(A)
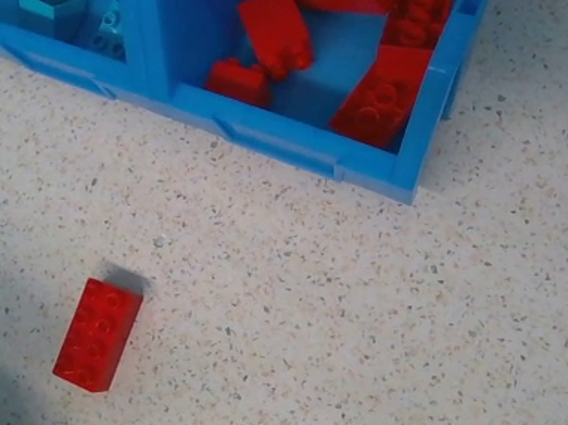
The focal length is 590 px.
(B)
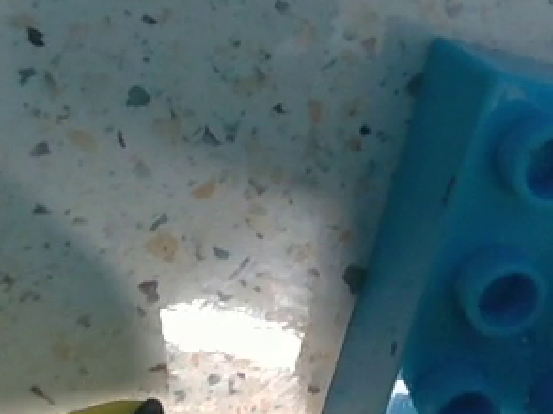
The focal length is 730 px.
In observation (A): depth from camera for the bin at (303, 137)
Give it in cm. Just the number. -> 30.7
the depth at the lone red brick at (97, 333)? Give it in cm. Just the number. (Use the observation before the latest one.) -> 33.9
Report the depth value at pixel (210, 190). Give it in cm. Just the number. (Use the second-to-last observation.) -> 36.8
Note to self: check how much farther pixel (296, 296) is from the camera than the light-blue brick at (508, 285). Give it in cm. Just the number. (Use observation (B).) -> 2.2
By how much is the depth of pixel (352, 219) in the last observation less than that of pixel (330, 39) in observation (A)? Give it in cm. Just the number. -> 27.3
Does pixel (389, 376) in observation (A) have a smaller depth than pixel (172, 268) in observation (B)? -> No.
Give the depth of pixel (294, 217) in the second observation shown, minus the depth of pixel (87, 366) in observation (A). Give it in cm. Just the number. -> -23.7
